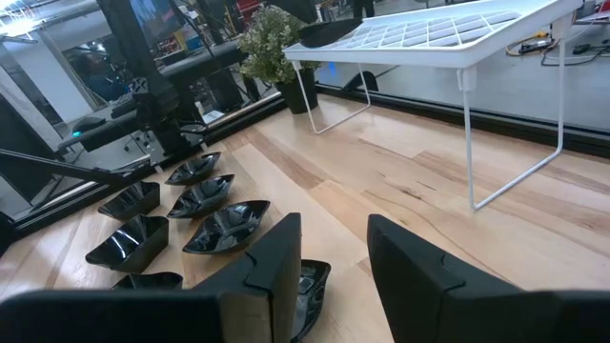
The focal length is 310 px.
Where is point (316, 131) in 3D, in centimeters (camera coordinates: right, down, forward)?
(2.0, -7.1, 54.7)

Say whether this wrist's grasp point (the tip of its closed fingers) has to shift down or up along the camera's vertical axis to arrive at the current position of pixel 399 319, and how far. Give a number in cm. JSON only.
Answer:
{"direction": "down", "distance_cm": 1.9}

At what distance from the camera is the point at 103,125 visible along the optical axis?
102.2cm

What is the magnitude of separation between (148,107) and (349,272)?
0.530m

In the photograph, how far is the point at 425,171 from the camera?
0.361 meters

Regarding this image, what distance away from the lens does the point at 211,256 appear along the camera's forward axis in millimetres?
351

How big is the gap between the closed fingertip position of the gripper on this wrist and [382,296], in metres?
0.029

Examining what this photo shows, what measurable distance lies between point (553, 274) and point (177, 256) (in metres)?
0.365

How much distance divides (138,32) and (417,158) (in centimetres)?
51.8

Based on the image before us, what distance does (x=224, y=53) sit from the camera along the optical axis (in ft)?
4.041

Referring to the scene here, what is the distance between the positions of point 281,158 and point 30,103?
4.238 m

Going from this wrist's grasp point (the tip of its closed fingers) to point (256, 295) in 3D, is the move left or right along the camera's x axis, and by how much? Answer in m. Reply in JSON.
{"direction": "left", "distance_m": 0.019}

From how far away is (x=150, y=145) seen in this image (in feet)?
2.191

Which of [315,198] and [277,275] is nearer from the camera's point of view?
[277,275]

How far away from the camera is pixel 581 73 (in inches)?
80.92

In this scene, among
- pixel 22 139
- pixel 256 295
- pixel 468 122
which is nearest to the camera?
pixel 256 295

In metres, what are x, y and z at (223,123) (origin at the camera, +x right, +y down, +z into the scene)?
(-0.191, -0.114, 0.721)

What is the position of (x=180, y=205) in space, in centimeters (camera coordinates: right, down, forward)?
(-17.8, 4.7, 44.1)

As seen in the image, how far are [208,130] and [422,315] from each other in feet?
2.309

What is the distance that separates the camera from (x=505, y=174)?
313 mm

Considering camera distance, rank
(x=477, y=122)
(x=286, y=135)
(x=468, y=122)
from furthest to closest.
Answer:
(x=286, y=135) → (x=477, y=122) → (x=468, y=122)

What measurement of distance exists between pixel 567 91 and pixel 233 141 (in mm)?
2255

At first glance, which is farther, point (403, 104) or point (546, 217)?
point (403, 104)

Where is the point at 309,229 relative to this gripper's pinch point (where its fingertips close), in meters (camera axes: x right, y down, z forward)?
(-0.007, 0.043, 0.229)

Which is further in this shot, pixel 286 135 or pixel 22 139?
pixel 22 139

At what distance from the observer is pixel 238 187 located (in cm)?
46.7

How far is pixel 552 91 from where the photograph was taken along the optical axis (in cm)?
196.5
